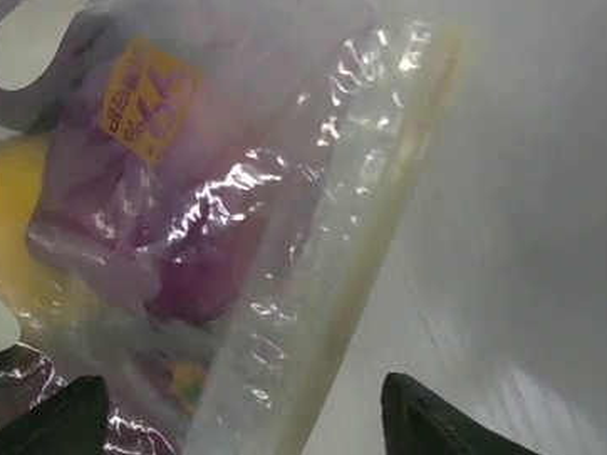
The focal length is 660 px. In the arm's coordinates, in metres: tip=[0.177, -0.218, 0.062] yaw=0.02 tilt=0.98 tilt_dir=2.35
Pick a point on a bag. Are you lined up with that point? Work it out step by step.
Bag: pixel (126, 165)
Going straight down, the gripper lands at: (375, 347)
Offset right in the picture ≈ -0.006 m
Offset up in the picture ≈ 0.050 m
Picture right, in the arm's axes = (cos(yaw), sin(yaw)) = (cos(0.02), sin(0.02)) = (1.000, 0.020)
Picture up, in the arm's axes = (-sin(yaw), cos(yaw)) = (-0.020, 1.000)
Move = offset right · picture right + offset up · picture up = -0.006 · (1.000, 0.020) + 0.050 · (-0.020, 1.000) = (-0.007, 0.050) m
Target = tip + move = (0.177, -0.218) + (-0.007, 0.050) = (0.170, -0.168) m
Length of the move = √((-0.007)² + 0.050²) = 0.050 m
Lined up (within 0.02 m)? 0.050 ≥ 0.02, so no
